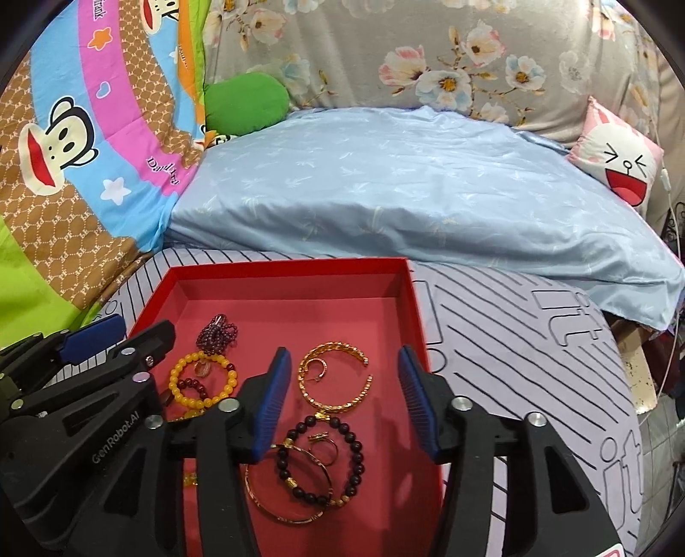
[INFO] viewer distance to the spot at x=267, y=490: 13.4 centimeters
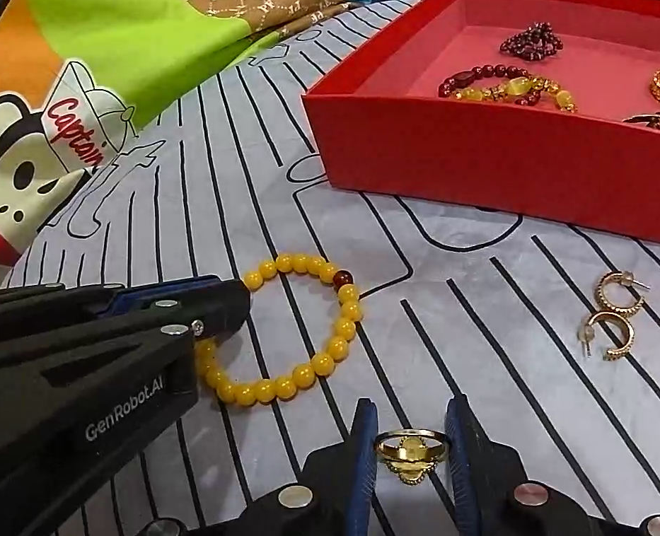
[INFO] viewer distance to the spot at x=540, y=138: 13.0 centimeters
